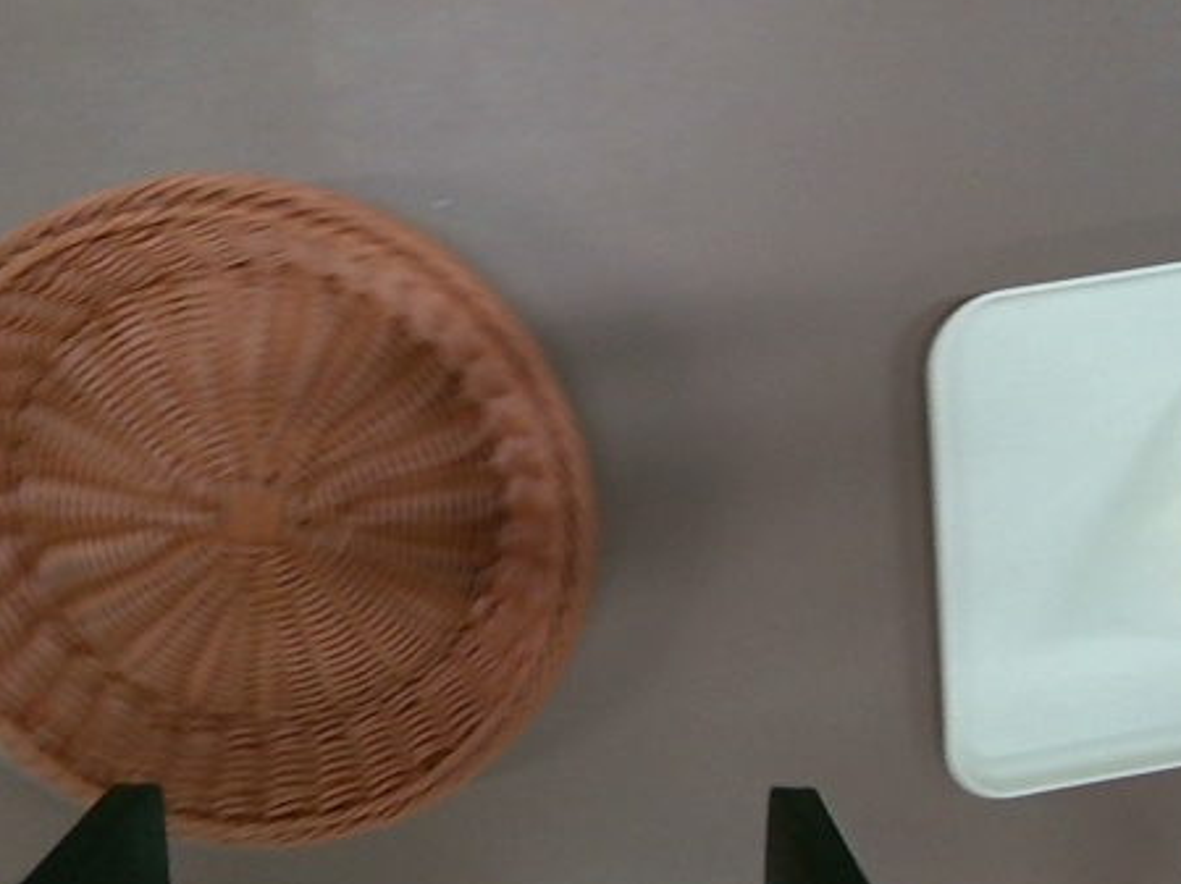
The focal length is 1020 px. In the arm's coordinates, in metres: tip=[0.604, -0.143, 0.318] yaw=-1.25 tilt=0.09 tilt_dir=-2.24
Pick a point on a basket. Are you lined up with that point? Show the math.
Basket: at (229, 502)
Spot straight below the gripper: (484, 434)
Gap right in the picture ≈ -0.115 m
Gap up in the picture ≈ -0.030 m
Picture right, in the arm's axes = (cos(yaw), sin(yaw)) = (cos(-1.25), sin(-1.25)) = (0.315, -0.949)
Picture up, in the arm's axes = (-sin(yaw), cos(yaw)) = (0.949, 0.315)
Move = gap right * picture right + gap up * picture up = -0.115 * (0.315, -0.949) + (-0.030) * (0.949, 0.315) = (-0.065, 0.100) m
New position = tip + move = (0.604, -0.143) + (-0.065, 0.100) = (0.539, -0.043) m
Distance to move = sqrt((-0.065)^2 + 0.100^2) = 0.119 m
Lined up (within 0.02 m)? 0.119 >= 0.02, so no
